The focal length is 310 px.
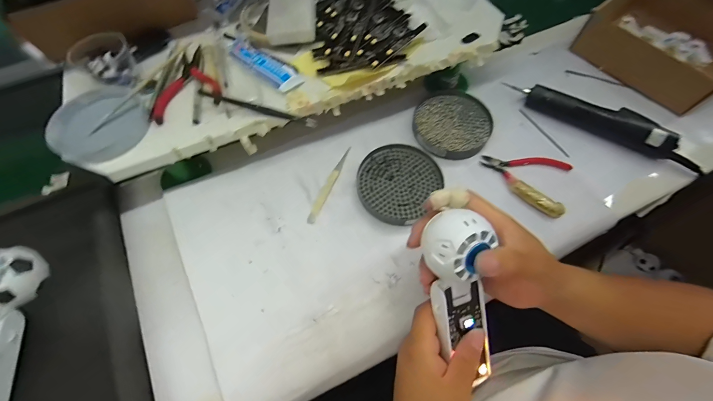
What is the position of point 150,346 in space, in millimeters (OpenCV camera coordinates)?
(-225, 160, 344)

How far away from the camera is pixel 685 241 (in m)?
1.056

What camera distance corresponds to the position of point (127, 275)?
1.231 ft

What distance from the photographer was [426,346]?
0.286m

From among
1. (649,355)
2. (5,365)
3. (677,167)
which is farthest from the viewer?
(677,167)

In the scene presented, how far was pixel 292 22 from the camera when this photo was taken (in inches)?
15.89

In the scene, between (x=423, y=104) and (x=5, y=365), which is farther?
(x=423, y=104)

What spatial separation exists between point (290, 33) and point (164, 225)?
29.2cm

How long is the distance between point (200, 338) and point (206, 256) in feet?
0.306

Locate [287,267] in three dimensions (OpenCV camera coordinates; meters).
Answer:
(-0.085, 0.082, 0.384)

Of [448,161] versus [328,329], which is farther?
[448,161]

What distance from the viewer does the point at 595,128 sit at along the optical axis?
472 millimetres

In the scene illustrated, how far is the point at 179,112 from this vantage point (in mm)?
374

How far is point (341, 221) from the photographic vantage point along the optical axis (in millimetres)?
405

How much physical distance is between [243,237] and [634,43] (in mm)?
630

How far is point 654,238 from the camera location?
1116mm

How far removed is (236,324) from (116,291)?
0.142 metres

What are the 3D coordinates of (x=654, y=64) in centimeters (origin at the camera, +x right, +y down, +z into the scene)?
(46.6, -21.2, 49.1)

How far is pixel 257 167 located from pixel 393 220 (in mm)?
207

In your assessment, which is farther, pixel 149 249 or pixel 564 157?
pixel 564 157

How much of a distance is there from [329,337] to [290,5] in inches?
16.44

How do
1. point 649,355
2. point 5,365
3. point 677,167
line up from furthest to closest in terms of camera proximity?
point 677,167, point 5,365, point 649,355

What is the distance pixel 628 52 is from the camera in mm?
489
